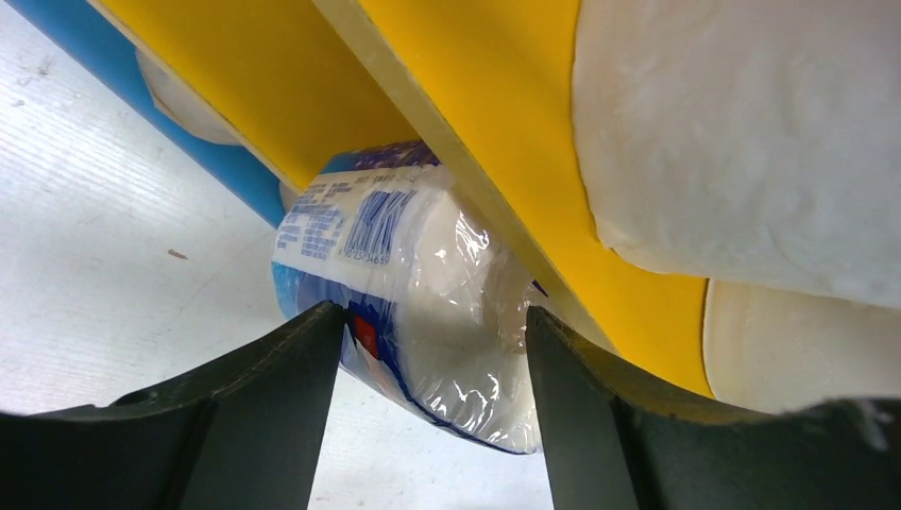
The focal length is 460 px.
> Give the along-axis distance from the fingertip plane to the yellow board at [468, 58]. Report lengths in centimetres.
Around 1.4 cm to go.
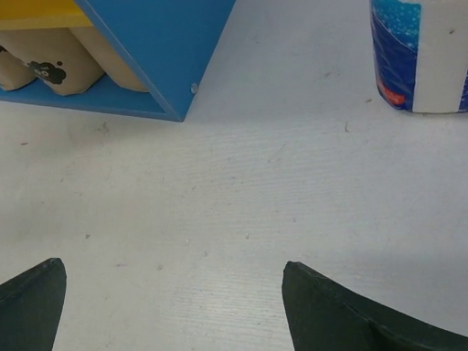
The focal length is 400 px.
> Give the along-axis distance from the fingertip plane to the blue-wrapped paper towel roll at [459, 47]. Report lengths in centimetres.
Around 14.0 cm to go.
